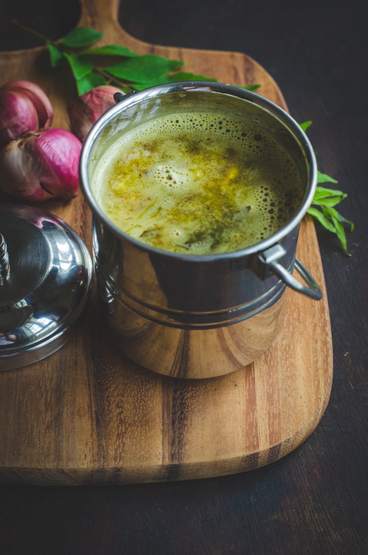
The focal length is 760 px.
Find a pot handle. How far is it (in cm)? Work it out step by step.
Pixel: (287, 277)
Endpoints: (263, 251), (321, 297)
Size in the image = √((321 − 263)² + (297 − 251)²) = 74 px
Real size ≈ 3.0 cm
Depth = focal length × real size / size in the image = 760 × 3.0 / 74 = 30.8 cm
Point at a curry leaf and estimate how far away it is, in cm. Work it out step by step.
Pixel: (171, 80)
Endpoints: (131, 85), (214, 79)
Size in the image = √((214 − 131)² + (85 − 79)²) = 83 px
Real size ≈ 5.4 cm
Depth = focal length × real size / size in the image = 760 × 5.4 / 83 = 49.4 cm
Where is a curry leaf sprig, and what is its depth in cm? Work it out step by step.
Pixel: (113, 64)
Endpoints: (13, 22), (256, 88)
Size in the image = √((256 − 13)² + (88 − 22)²) = 252 px
Real size ≈ 16.8 cm
Depth = focal length × real size / size in the image = 760 × 16.8 / 252 = 50.7 cm
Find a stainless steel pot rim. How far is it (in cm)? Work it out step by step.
Pixel: (211, 89)
Endpoints: (81, 152), (316, 171)
Size in the image = √((316 − 81)² + (171 − 152)²) = 236 px
Real size ≈ 10.8 cm
Depth = focal length × real size / size in the image = 760 × 10.8 / 236 = 34.8 cm
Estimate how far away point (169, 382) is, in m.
0.392
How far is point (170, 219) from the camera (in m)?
0.355
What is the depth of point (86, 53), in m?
0.515
